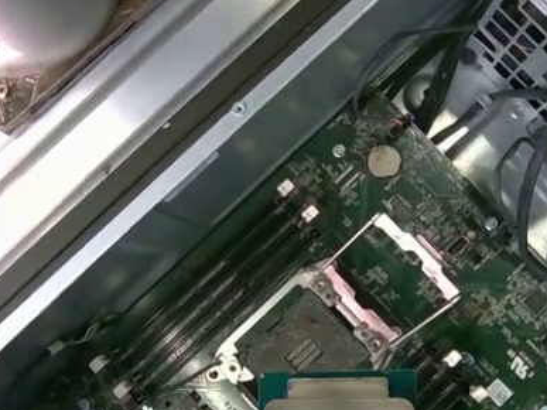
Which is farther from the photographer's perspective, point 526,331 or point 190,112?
point 526,331

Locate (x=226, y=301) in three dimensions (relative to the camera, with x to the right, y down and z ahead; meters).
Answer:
(-0.027, 0.058, 0.333)

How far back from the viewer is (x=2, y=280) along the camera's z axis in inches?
7.59

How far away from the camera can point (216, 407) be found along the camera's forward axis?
12.86 inches

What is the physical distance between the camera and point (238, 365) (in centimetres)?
32.3

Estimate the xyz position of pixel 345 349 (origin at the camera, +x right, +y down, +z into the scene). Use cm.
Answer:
(4.2, 8.4, 32.1)

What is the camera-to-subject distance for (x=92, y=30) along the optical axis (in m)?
0.368

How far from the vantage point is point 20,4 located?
324 mm

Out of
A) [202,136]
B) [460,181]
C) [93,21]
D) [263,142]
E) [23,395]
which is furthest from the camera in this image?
[93,21]

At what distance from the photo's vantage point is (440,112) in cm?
35.5

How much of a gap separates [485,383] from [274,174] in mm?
175

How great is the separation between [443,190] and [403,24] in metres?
0.099

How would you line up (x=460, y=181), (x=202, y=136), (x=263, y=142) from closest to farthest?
1. (x=202, y=136)
2. (x=263, y=142)
3. (x=460, y=181)

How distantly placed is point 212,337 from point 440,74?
0.213 meters

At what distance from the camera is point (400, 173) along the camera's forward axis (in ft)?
1.101

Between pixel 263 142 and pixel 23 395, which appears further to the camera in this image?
pixel 23 395

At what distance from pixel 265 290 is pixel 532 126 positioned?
19.5 cm

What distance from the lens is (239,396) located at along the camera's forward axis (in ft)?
1.068

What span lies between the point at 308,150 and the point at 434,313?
0.123m

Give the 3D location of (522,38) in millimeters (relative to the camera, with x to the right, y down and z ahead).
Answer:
(134, -90, 298)

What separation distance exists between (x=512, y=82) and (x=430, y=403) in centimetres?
19.9

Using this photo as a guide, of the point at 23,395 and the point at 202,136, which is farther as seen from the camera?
the point at 23,395

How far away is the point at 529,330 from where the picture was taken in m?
0.318
